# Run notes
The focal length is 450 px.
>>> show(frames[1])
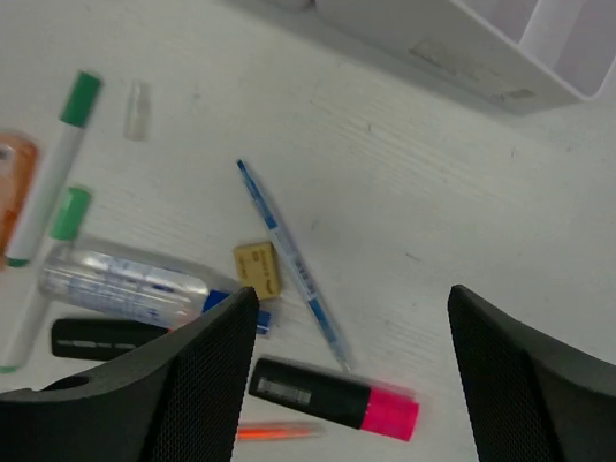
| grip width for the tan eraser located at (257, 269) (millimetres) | 23 |
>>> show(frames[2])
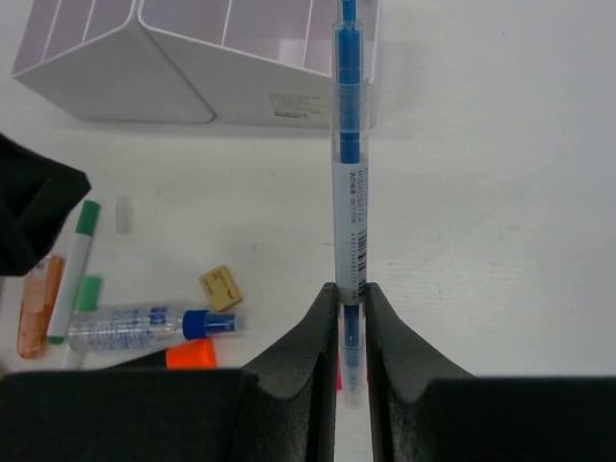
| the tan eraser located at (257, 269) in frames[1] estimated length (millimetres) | 33 |
